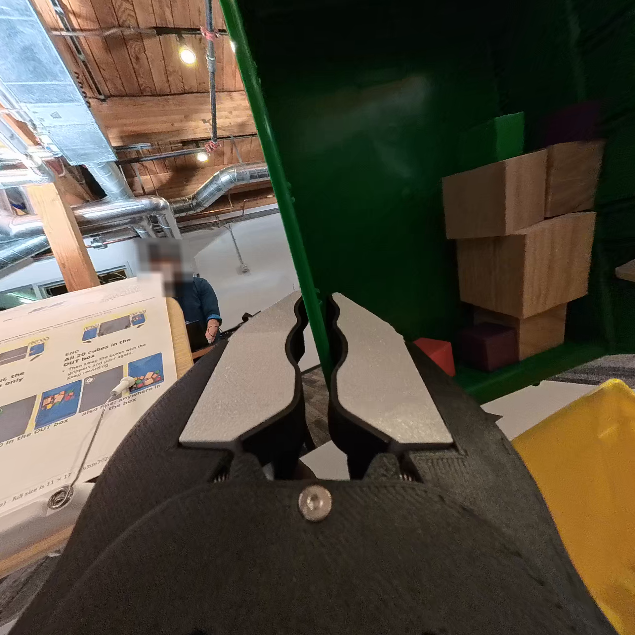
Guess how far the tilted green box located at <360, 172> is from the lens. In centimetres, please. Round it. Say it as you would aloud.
eighteen centimetres
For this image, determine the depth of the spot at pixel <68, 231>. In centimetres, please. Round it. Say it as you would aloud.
two hundred nineteen centimetres
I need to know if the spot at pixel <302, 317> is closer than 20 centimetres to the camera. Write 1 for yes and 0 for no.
1
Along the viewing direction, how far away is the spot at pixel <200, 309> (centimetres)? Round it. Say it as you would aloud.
two hundred ten centimetres
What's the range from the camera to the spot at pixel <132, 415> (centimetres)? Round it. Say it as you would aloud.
twenty-one centimetres
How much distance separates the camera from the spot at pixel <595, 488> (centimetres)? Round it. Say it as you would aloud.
seventeen centimetres
